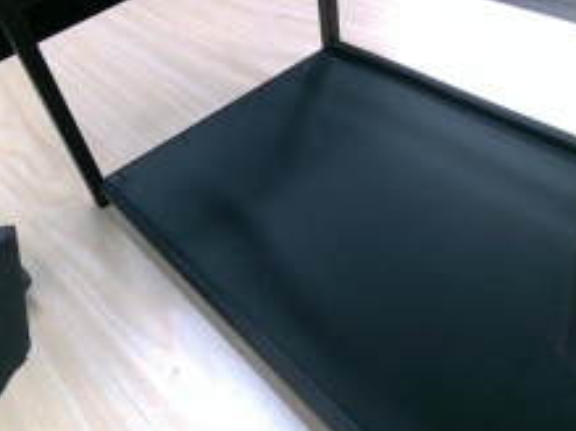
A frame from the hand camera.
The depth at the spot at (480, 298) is 240 millimetres.
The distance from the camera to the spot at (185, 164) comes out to 322 millimetres.
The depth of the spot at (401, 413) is 210 millimetres.
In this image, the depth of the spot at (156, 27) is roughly 472 millimetres.
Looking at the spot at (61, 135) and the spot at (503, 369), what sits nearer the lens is the spot at (503, 369).
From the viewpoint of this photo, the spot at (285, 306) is 248 millimetres away.
